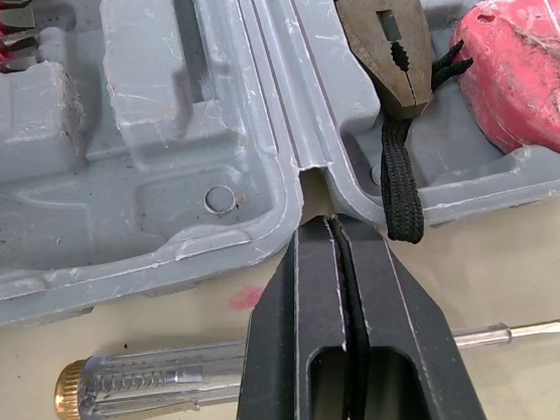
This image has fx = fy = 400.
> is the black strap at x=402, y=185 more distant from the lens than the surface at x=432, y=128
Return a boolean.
false
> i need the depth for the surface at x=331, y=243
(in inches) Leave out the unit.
3.3
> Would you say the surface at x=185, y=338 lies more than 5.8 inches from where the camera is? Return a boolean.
false
